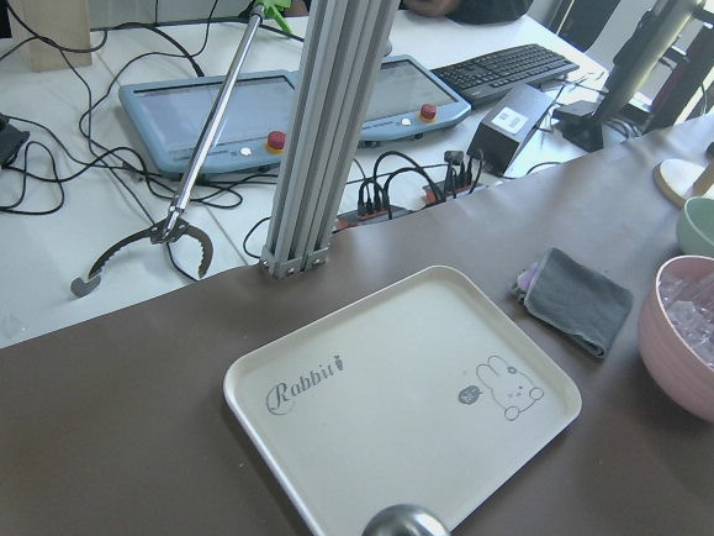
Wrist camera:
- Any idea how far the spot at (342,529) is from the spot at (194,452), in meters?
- about 0.130 meters
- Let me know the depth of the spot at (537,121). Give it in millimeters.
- about 1075 millimeters
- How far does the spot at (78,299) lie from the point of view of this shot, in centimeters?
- about 64.9 centimeters
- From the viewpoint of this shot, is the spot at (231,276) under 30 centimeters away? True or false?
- false
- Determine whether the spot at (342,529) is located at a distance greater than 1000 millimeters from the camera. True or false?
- false
